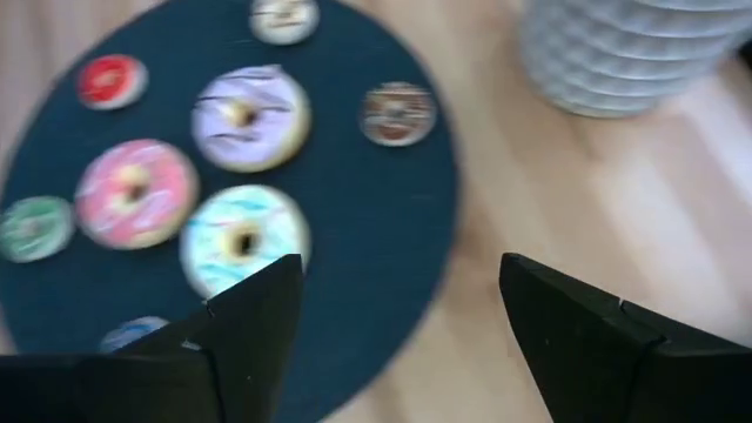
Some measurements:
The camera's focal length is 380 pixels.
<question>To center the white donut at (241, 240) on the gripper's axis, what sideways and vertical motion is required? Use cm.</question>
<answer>left by 10.2 cm and down by 5.7 cm</answer>
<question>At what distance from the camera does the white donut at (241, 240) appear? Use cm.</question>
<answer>26.3 cm</answer>
